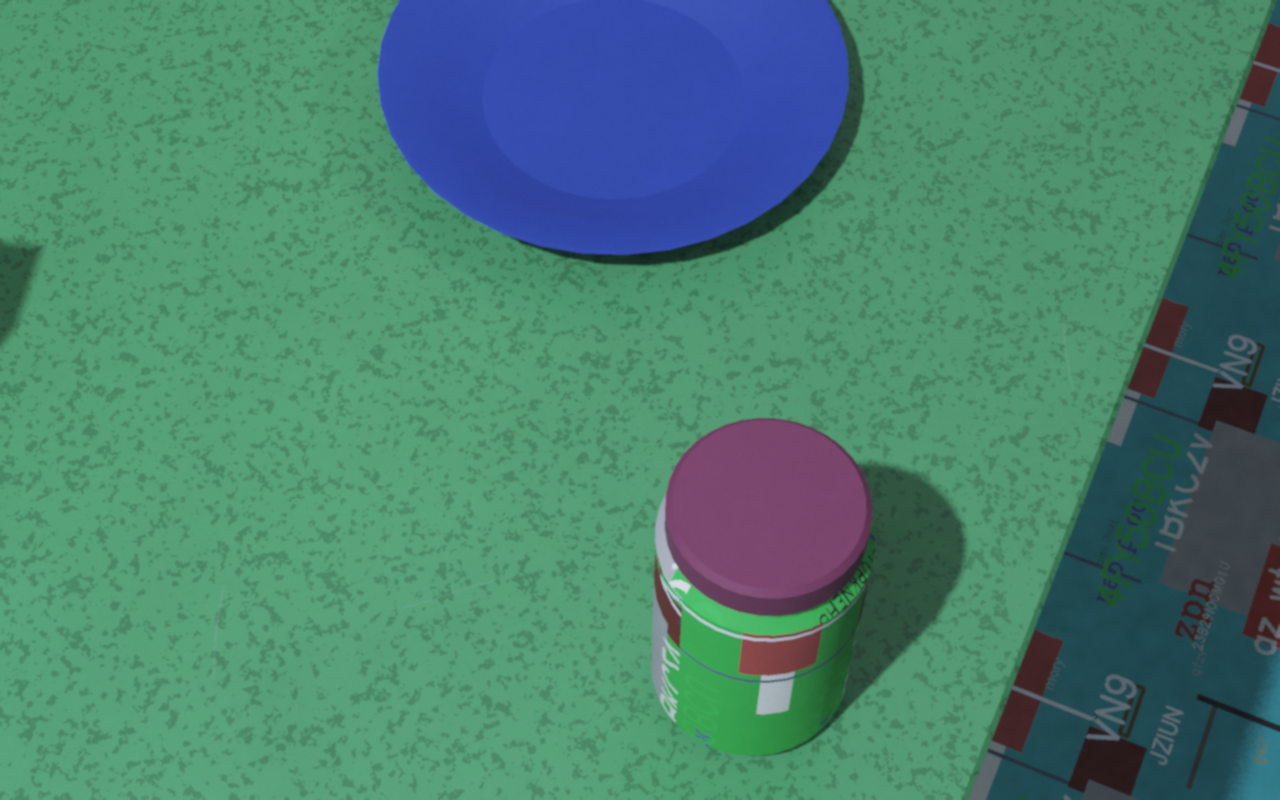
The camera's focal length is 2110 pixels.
The jar located at (759, 584) nearer to the lens than the plate located at (613, 112)? Answer in JSON.
Answer:
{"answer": true}
depth from camera for point (683, 139)
I need it in cm. Answer in JSON.
Answer:
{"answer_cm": 81.7}
Give the depth of point (622, 653) relative to the camera. I need it in cm. Answer in JSON.
Answer:
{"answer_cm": 70.4}
So how far away from us is point (887, 620) in this picture in cm? Answer in JSON.
Answer:
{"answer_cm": 71.2}
Does the camera see point (129, 62) from a shorter distance than point (884, 543)? Answer in JSON.
Answer:
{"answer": false}
Give me the range from the camera to point (746, 732). I need it in cm. Answer in JSON.
Answer:
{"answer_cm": 66.3}
